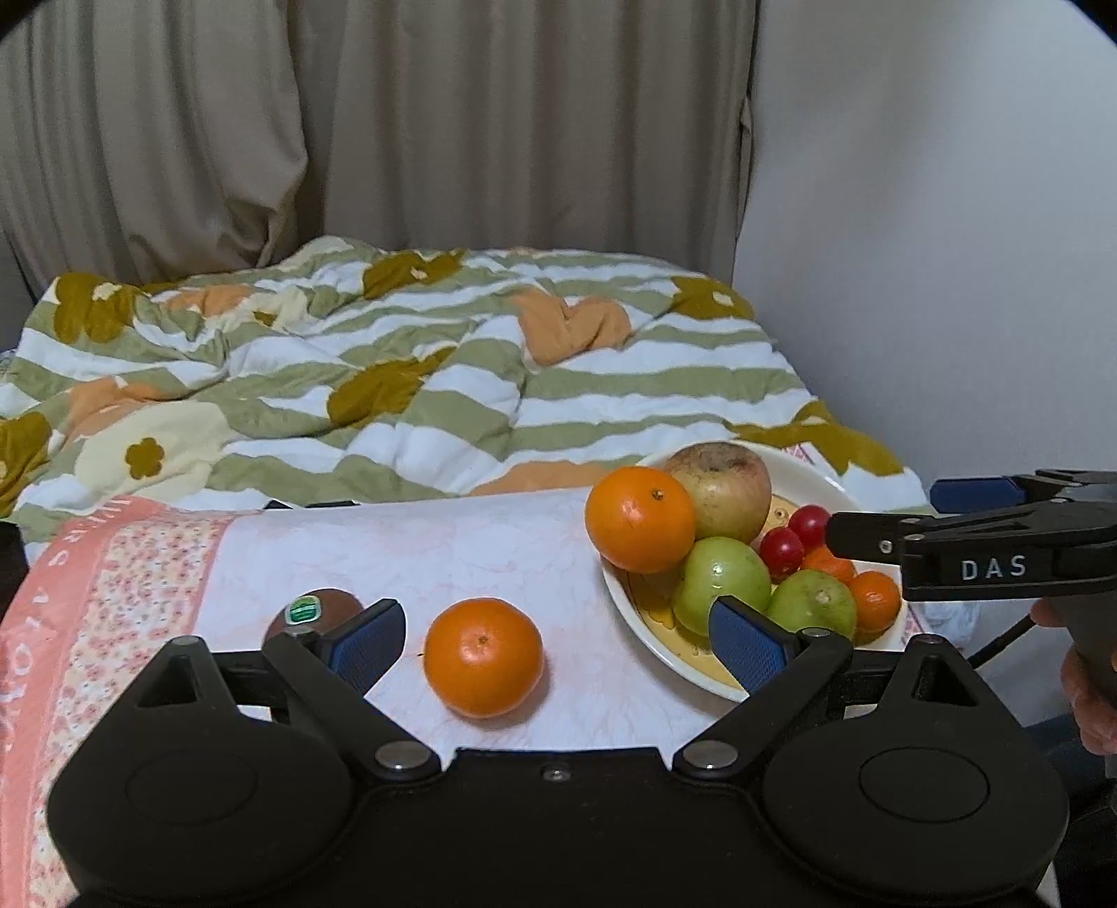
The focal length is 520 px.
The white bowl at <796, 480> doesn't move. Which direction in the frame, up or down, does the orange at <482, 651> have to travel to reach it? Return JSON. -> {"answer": "up"}
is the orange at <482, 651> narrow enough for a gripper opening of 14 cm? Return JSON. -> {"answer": true}
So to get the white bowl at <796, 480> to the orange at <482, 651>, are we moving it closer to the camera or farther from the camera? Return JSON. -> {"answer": "closer"}
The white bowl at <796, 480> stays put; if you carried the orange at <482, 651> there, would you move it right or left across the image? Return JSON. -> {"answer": "right"}
